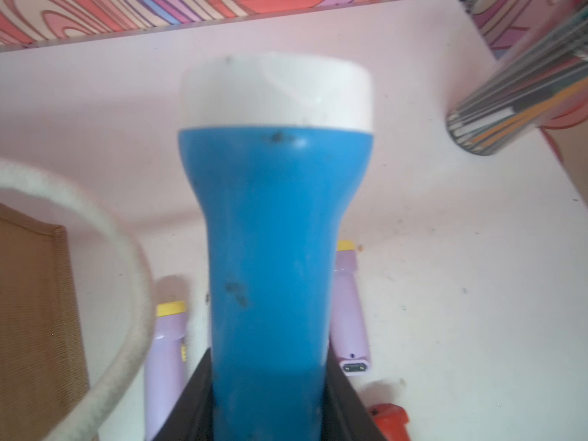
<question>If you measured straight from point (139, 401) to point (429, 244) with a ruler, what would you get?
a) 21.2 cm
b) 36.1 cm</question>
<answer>b</answer>
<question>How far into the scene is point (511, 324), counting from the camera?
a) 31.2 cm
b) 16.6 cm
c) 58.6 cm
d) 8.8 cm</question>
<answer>a</answer>
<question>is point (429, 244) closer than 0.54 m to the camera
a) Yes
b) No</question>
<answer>a</answer>
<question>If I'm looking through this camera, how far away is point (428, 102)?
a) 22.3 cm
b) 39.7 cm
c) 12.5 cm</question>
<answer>b</answer>
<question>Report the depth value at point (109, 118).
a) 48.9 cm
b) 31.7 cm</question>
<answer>b</answer>
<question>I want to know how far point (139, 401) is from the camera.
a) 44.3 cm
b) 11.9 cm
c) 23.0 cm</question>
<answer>c</answer>
